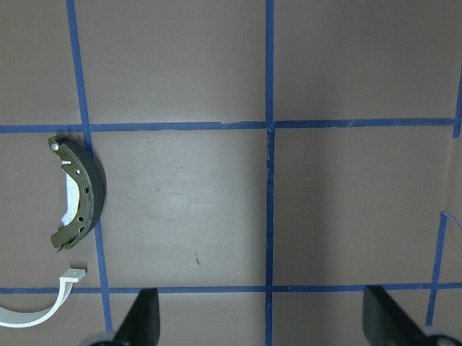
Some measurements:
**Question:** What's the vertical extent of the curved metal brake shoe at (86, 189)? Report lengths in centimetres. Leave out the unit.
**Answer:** 2.9

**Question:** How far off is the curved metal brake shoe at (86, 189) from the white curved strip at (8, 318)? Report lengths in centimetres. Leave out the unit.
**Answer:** 24.8

